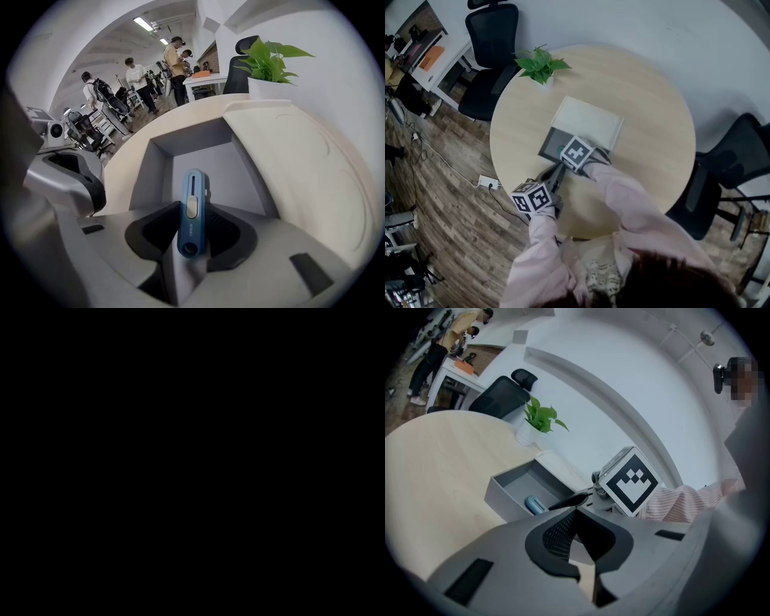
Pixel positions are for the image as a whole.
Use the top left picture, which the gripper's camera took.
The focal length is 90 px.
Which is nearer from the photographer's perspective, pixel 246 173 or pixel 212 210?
pixel 212 210

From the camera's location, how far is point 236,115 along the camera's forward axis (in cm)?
10.8

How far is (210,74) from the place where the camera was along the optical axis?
4.065ft

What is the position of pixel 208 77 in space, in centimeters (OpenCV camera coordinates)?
(23.4, -112.8, 103.7)

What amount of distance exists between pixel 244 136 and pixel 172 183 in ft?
0.406

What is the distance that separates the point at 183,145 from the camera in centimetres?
15.9

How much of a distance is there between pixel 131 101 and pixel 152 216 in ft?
15.541

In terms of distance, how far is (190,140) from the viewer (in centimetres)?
15.0

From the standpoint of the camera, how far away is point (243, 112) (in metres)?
0.109

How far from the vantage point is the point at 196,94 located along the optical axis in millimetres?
1102

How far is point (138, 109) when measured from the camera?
12.022ft

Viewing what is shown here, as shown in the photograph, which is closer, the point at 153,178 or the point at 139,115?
the point at 153,178

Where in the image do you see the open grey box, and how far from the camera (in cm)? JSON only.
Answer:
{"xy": [193, 137], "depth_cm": 14.6}

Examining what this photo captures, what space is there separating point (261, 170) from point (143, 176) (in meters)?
0.130

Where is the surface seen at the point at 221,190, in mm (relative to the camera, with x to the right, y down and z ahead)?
(41, 49, 118)

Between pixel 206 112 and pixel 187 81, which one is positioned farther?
pixel 187 81

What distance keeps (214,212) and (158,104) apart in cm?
422.7

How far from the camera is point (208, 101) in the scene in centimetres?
37.4
